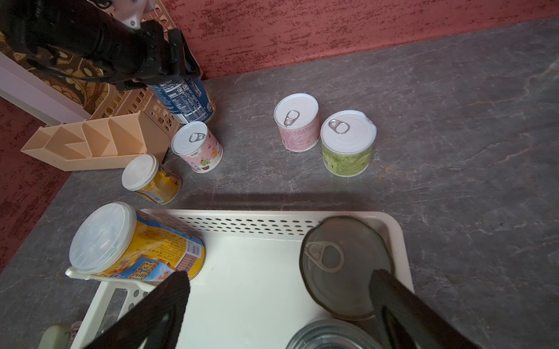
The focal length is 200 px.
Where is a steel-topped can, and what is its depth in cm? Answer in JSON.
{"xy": [348, 131], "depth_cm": 28.3}
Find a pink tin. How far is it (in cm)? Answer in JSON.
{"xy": [295, 112], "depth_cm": 32.9}
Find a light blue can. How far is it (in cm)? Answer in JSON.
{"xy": [183, 96], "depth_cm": 35.2}
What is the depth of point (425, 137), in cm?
31.2
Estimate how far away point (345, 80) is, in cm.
42.2
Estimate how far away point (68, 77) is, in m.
0.429
